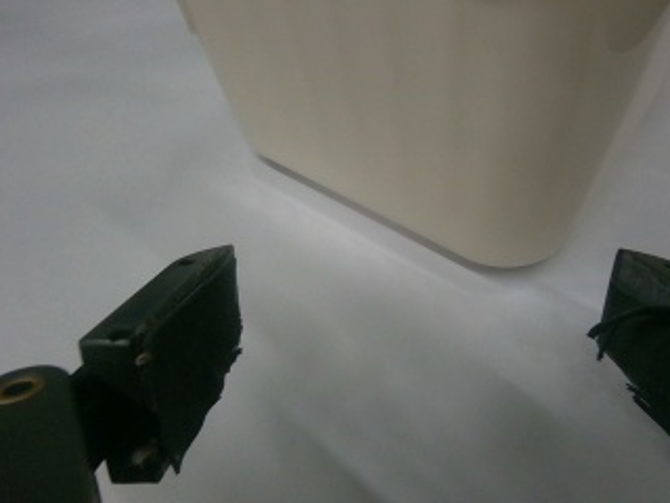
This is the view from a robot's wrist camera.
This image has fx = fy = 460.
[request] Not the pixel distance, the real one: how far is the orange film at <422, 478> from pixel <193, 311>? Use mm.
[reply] orange film not visible
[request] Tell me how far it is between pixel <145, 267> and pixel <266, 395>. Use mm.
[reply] 67
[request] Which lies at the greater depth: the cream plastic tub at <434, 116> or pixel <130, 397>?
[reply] cream plastic tub at <434, 116>
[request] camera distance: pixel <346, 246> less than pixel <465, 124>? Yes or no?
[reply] no
